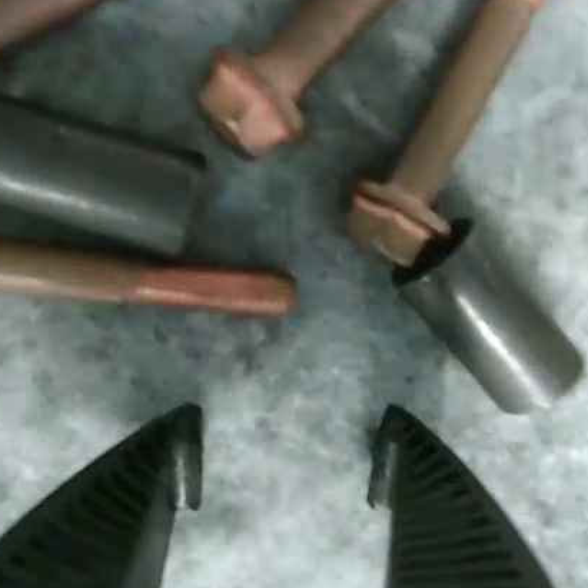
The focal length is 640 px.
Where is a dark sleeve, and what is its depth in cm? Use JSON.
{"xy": [85, 176], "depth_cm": 10.3}
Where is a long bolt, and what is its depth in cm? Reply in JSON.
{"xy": [47, 265], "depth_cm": 11.0}
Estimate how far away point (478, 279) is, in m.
0.108
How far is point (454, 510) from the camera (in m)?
0.096
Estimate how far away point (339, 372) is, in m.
0.127
